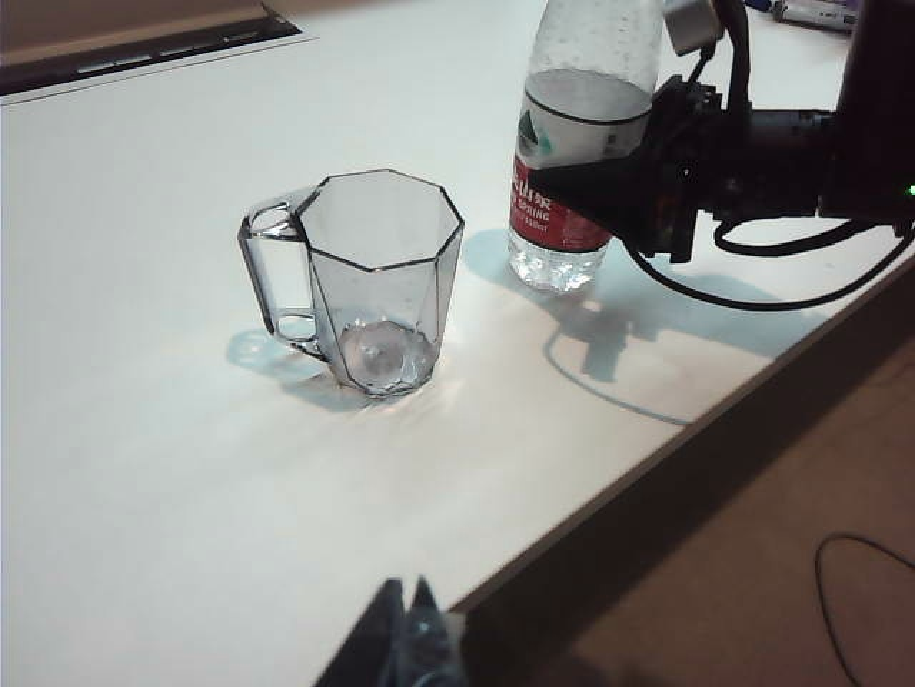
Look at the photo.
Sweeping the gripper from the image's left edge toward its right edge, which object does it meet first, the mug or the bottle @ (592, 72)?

the mug

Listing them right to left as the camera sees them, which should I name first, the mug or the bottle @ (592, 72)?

the bottle

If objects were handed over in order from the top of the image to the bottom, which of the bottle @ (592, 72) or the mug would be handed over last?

the mug

